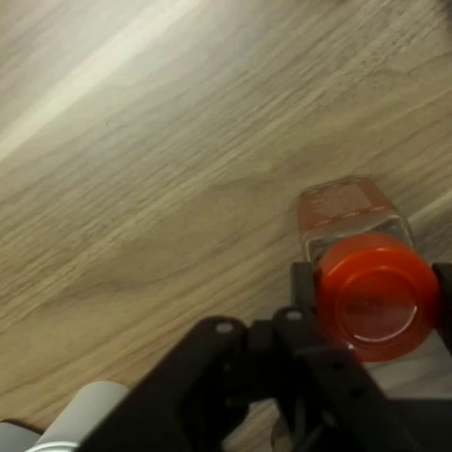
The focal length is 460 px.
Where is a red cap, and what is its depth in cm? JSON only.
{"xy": [376, 278], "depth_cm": 15.2}
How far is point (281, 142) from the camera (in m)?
0.244
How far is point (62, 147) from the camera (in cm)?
24.3
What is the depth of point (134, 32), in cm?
22.6
